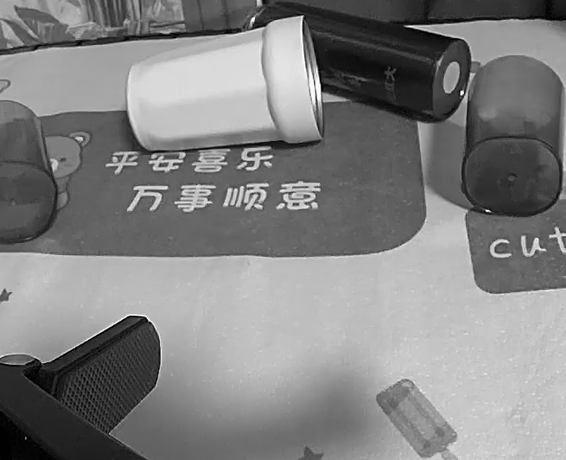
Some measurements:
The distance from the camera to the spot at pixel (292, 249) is 39.2 cm.
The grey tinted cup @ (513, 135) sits 34.7 cm from the camera.
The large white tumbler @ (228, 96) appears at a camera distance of 43.2 cm.
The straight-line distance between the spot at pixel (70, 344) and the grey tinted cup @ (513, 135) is 28.0 cm.
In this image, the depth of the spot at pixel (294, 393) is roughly 31.4 cm.
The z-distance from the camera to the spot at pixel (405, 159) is 44.5 cm.
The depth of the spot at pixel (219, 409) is 31.3 cm.
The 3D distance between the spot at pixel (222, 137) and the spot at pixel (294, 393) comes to 21.2 cm.
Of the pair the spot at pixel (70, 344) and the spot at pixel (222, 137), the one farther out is the spot at pixel (222, 137).
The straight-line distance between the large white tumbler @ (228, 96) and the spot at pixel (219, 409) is 21.5 cm.
